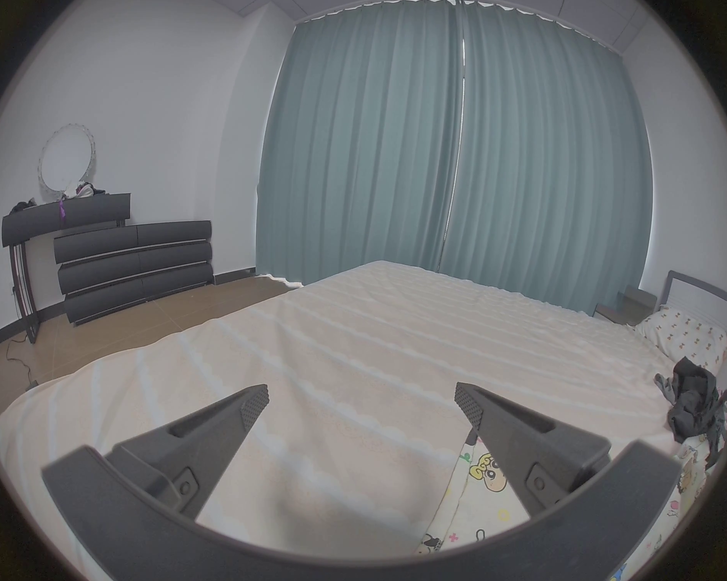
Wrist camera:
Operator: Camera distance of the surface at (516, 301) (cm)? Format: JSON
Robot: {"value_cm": 70.7}
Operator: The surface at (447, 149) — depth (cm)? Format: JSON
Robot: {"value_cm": 103.9}
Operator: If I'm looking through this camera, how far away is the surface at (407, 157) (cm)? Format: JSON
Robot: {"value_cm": 114.3}
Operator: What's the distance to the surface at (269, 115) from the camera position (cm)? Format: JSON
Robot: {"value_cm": 139.0}
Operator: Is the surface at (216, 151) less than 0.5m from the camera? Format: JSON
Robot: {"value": false}
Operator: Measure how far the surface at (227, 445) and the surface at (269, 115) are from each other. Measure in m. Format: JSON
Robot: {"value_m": 2.350}
